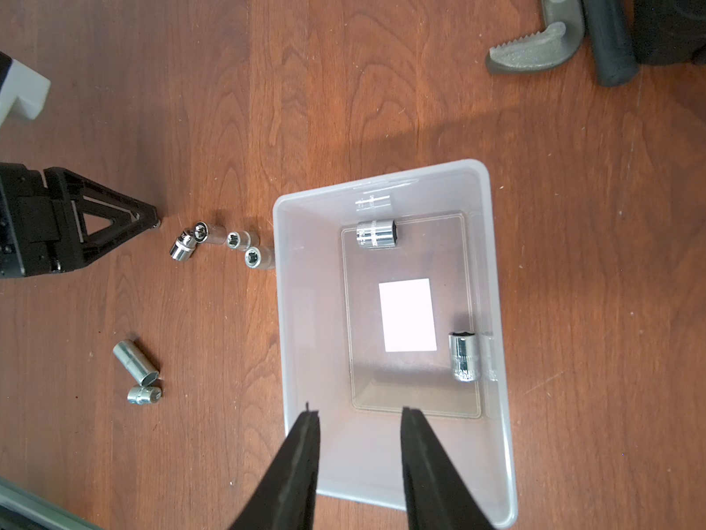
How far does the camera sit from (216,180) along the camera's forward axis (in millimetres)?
269

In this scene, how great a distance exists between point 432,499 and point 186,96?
341 mm

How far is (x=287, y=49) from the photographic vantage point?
0.806ft

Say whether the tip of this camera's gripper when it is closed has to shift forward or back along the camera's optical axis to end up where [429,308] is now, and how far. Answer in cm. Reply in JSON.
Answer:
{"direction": "forward", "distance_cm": 10.5}

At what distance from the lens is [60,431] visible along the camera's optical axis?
13.88 inches

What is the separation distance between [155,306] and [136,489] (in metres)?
0.172

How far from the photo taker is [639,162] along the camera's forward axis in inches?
6.38

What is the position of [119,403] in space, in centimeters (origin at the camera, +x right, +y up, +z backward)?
(-23.9, -13.3, -31.6)

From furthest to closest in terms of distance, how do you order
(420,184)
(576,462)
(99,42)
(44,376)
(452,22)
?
(44,376) > (99,42) > (452,22) > (576,462) > (420,184)

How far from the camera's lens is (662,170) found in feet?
0.520

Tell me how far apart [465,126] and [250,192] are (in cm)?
17.6

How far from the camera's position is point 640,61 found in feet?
0.507

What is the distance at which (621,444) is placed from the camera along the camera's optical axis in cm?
16.5

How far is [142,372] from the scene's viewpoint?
0.287 m

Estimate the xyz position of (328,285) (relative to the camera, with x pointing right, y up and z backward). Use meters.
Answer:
(-0.016, -0.013, -0.205)

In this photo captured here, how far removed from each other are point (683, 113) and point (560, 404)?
0.545ft

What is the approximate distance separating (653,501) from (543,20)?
26.4cm

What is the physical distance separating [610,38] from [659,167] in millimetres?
71

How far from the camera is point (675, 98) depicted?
0.156m

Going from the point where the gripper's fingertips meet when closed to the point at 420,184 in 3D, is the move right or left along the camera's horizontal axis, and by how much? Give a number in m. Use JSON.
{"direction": "right", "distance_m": 0.030}

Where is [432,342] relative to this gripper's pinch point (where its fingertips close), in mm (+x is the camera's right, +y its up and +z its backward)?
(50, 1, -104)

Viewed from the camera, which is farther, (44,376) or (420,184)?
(44,376)

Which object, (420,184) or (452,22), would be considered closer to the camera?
(420,184)

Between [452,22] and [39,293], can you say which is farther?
[39,293]

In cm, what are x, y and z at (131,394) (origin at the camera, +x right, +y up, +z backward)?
(-20.9, -11.4, -29.0)

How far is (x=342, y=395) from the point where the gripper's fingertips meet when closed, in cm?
12.3

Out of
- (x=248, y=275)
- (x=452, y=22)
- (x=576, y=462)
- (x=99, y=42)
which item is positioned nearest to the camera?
(x=576, y=462)
